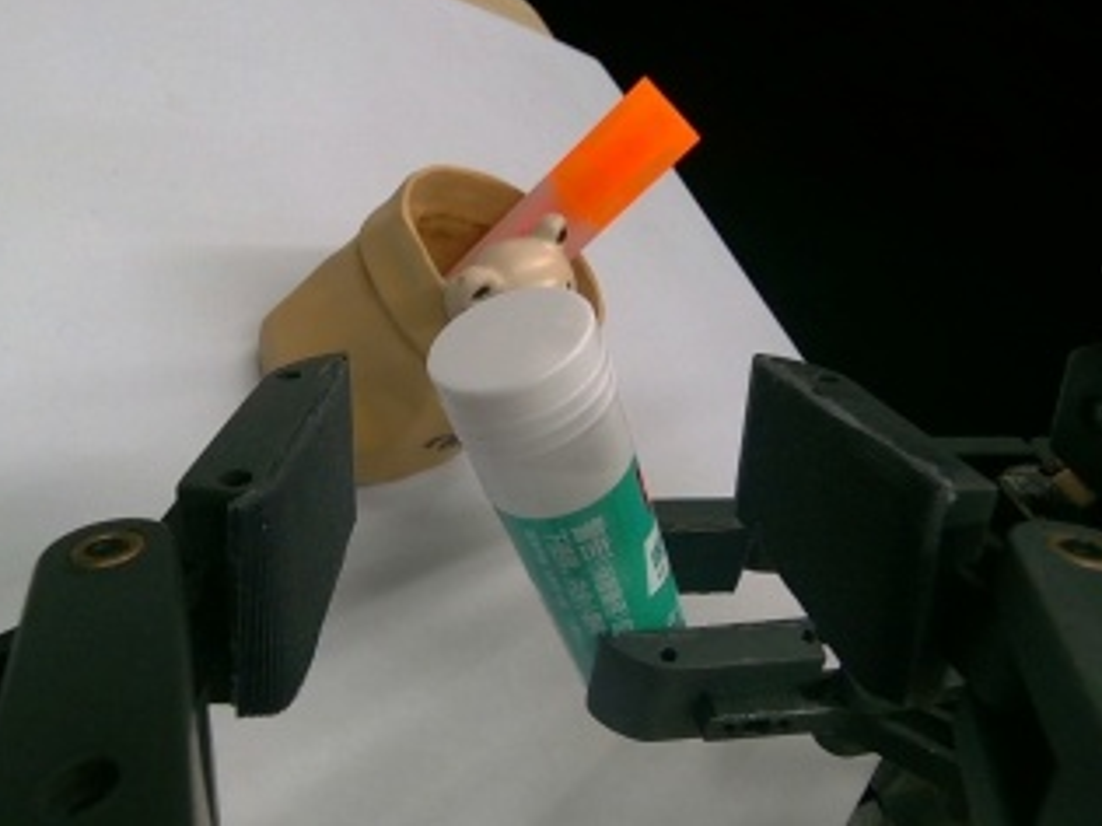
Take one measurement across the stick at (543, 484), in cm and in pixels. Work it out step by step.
Physical size ≈ 2.4 cm
Endpoints: (493, 505), (630, 450)
Apparent size = √((630 - 493)² + (505 - 450)²) = 148 px
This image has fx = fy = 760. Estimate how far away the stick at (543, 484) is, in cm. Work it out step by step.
Distance = focal length · physical size / apparent size = 760 · 2.4 / 148 = 12.3 cm
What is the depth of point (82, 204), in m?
0.231
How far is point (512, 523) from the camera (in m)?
0.126
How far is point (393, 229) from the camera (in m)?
0.196
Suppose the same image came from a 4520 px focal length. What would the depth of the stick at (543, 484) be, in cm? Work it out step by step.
Distance = focal length · physical size / apparent size = 4520 · 2.4 / 148 = 73.3 cm
